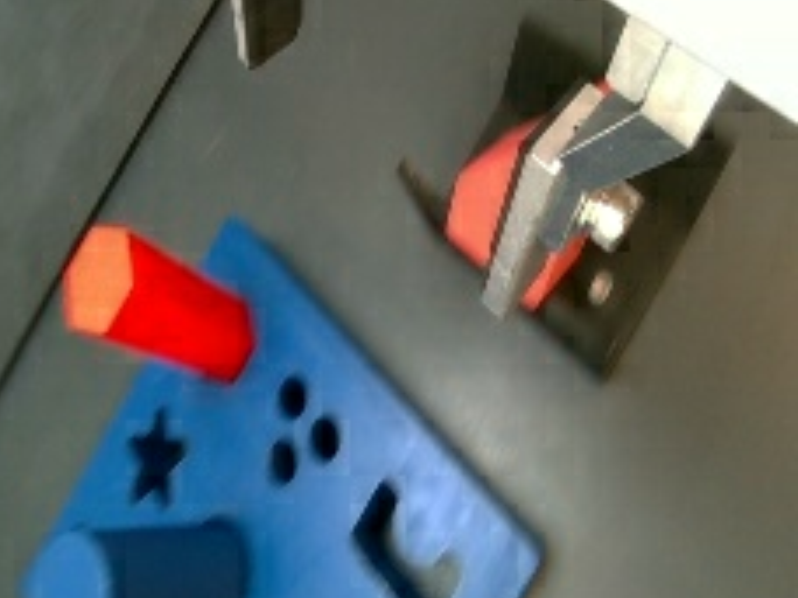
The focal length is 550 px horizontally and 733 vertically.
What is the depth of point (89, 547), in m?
0.215
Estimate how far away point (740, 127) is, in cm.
29.4
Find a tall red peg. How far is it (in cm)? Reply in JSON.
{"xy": [120, 288], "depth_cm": 23.8}
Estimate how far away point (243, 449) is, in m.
0.311
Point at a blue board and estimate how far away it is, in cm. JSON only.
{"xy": [379, 568], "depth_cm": 27.9}
